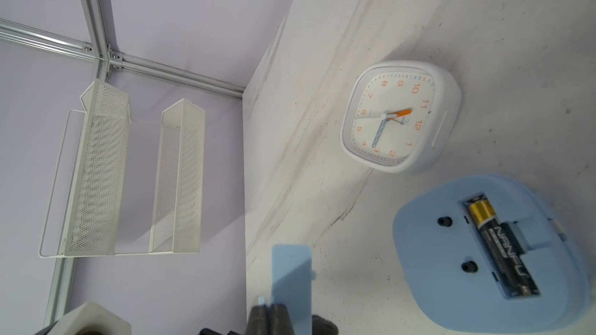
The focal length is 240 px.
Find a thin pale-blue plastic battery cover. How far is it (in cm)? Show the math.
Pixel: (290, 272)
Endpoints: (271, 302), (311, 302)
Apparent size = 311 - 271 = 40 px
True size ~ 1.6 cm
Depth = focal length * true size / apparent size = 240 * 1.6 / 40 = 9.6 cm
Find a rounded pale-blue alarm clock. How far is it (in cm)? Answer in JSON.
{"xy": [446, 279], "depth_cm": 16.7}
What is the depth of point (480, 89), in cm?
19.1
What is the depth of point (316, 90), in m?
0.399
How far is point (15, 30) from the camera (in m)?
0.566
